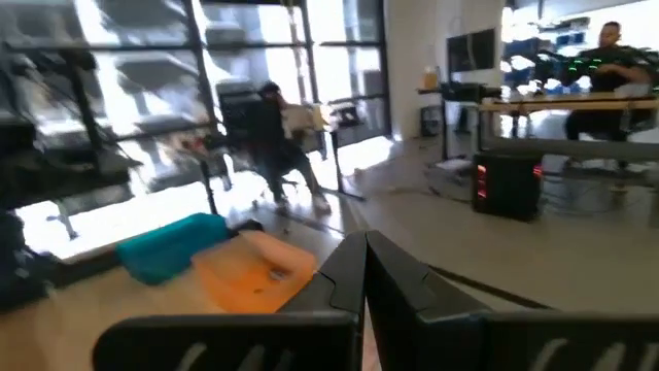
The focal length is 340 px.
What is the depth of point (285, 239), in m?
2.756
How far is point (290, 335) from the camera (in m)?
0.035
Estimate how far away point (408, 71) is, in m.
5.575
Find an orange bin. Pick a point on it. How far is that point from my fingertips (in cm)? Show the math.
Where the fingertips would meet: pixel (368, 242), depth ≈ 10.9 cm
Orange bin: pixel (254, 271), depth ≈ 60.3 cm
Ahead = object depth - fingertip depth = 60.3 - 10.9 = 49.4 cm
Right of the fingertips ≈ -15.8 cm
Down from the fingertips ≈ 13.6 cm
Total distance = sqrt(ahead^2 + right^2 + down^2) = sqrt(49.4^2 + (-15.8)^2 + 13.6^2) = 53.6 cm
